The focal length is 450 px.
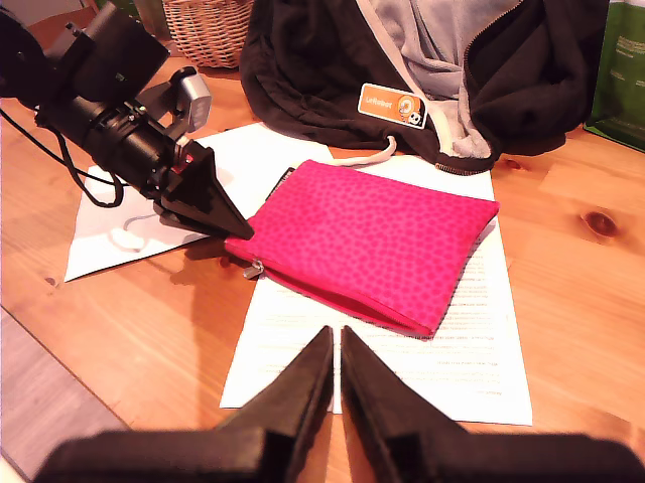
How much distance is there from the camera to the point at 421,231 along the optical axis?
364 mm

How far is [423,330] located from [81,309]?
0.311 metres

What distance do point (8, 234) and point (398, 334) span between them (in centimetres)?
46.7

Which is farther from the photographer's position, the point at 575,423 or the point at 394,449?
the point at 575,423

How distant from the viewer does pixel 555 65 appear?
17.44 inches

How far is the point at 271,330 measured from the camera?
1.202 ft

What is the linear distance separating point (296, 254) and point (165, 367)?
0.137 metres

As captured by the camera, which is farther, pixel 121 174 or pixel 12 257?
pixel 12 257

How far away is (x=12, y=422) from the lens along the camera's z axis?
0.349 m

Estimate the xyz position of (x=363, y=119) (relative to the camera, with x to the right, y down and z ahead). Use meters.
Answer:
(0.042, -0.155, 0.566)

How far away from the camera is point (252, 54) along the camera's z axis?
617 millimetres

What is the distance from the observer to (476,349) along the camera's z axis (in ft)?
1.064

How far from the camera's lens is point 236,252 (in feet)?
1.368

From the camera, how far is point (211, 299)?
40.2 cm

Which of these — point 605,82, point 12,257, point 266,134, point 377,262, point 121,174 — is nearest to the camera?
point 377,262

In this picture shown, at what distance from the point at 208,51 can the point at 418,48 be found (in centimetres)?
36.7

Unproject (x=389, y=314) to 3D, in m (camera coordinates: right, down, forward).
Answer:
(0.044, 0.052, 0.335)

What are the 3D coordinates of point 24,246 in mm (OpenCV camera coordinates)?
(-337, 2, 507)

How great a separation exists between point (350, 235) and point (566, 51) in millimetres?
273

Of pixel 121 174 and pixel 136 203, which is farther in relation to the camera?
pixel 136 203

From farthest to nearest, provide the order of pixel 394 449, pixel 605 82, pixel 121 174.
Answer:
pixel 605 82 → pixel 121 174 → pixel 394 449

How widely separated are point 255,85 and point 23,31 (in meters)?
0.316

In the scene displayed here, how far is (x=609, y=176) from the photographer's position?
428 millimetres
